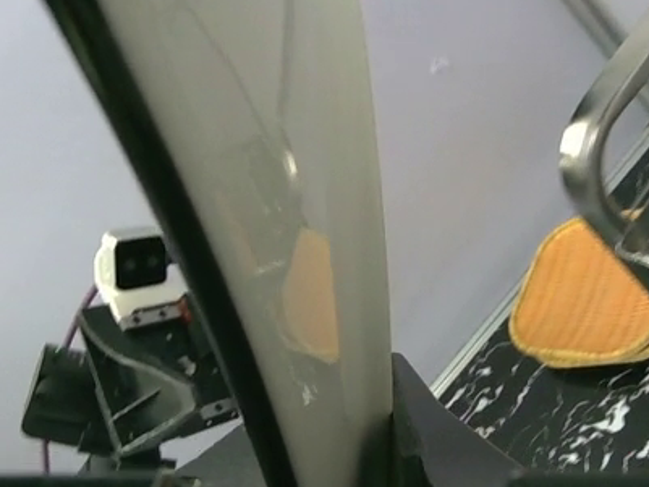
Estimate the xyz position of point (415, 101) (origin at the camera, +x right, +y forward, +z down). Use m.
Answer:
(0.116, 0.814, -0.181)

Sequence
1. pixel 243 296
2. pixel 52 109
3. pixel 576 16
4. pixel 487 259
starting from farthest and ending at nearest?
1. pixel 487 259
2. pixel 576 16
3. pixel 52 109
4. pixel 243 296

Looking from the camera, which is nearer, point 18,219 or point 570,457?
point 570,457

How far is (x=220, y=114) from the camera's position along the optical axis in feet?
0.228

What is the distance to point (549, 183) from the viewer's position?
35.66 inches

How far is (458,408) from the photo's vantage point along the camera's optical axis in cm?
82.1

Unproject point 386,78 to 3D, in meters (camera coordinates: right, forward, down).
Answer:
(0.077, 0.796, -0.204)

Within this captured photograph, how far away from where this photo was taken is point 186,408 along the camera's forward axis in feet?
1.189

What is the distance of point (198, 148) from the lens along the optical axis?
2.54 inches

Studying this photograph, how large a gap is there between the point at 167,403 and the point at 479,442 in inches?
12.69

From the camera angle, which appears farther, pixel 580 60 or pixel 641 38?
pixel 580 60

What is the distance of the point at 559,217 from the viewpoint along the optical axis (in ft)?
3.049

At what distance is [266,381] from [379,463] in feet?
0.174

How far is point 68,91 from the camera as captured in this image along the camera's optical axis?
712mm

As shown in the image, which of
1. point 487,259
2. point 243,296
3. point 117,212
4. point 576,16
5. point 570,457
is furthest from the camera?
point 487,259

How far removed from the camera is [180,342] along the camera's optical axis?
45.7 cm

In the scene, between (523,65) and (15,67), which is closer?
(15,67)

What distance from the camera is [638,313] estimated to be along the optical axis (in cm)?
65.3

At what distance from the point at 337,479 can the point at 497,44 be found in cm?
81.1

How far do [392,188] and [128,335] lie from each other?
497mm

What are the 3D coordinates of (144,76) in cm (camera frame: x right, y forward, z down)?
(-1.6, 5.7, -1.4)

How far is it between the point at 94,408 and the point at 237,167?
1.528 ft
